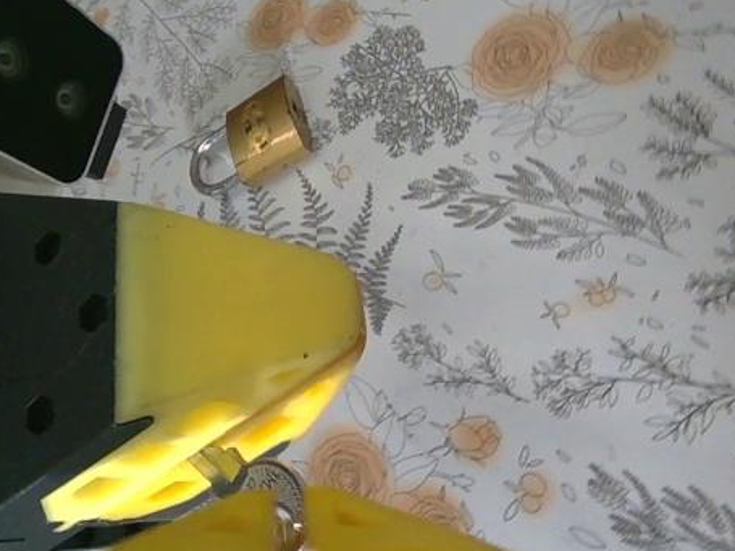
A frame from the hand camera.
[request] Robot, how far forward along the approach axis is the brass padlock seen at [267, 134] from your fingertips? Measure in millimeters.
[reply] 247 millimeters
